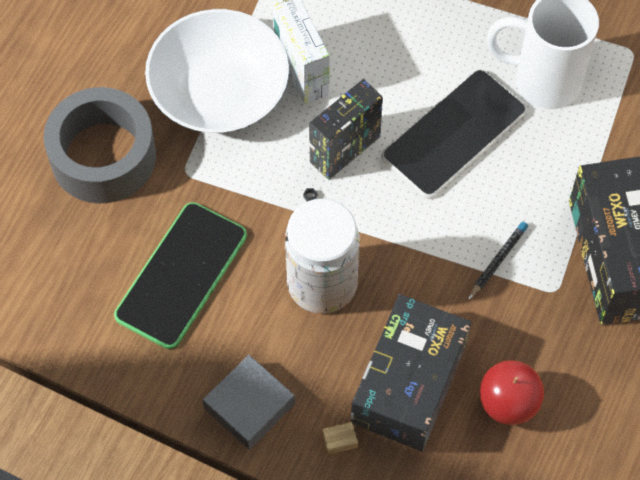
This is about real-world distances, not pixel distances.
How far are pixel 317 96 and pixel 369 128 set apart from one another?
83 millimetres

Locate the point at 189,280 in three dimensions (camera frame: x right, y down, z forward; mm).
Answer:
(-127, 40, 1605)

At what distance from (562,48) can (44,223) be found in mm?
540

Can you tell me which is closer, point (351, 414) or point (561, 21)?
point (351, 414)

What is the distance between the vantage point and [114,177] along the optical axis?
5.279 feet

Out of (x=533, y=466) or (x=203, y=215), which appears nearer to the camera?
(x=533, y=466)

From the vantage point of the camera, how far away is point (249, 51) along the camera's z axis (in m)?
1.712

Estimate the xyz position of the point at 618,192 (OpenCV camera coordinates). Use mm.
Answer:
(285, -45, 1567)

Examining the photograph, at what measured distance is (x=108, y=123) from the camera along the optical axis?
1688 millimetres

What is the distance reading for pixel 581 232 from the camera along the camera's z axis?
1613 millimetres

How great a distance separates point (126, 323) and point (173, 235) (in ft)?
0.337

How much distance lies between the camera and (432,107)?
66.48 inches

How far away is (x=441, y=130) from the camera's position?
5.499 feet

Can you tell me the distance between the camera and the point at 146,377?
1571mm

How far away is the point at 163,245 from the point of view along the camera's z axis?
1.621 meters

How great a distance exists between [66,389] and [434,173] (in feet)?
1.389

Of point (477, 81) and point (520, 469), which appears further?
point (477, 81)
